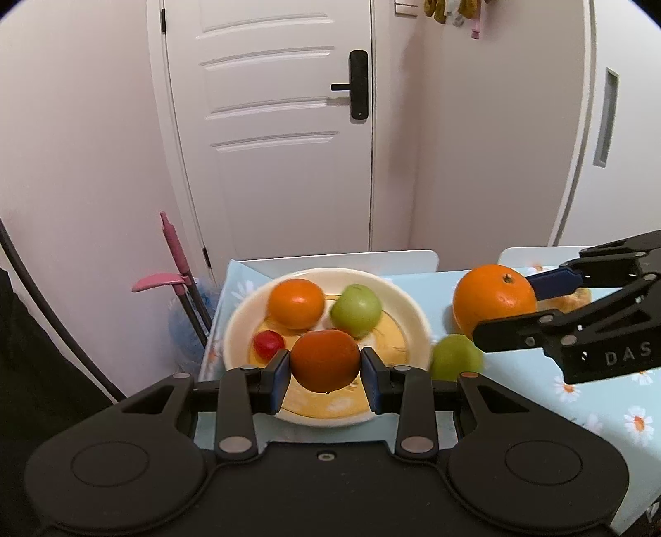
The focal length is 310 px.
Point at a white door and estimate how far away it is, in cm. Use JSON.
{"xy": [280, 124], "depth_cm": 103.0}
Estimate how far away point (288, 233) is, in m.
1.328
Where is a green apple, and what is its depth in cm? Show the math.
Pixel: (355, 309)
Endpoints: (338, 297), (376, 326)
Apparent span = √((376 - 338)² + (326 - 297)²) = 48 px
True span ≈ 4.7 cm
Depth = focal length × true span / apparent span = 310 × 4.7 / 48 = 30.4 cm
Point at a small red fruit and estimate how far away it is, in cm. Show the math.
Pixel: (268, 343)
Endpoints: (255, 353), (278, 334)
Apparent span = √((278 - 255)² + (353 - 334)²) = 30 px
True span ≈ 2.9 cm
Depth = focal length × true span / apparent span = 310 × 2.9 / 30 = 30.0 cm
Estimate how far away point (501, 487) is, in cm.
4.2
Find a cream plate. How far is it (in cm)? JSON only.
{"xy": [248, 313], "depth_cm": 32.1}
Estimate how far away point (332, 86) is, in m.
0.917
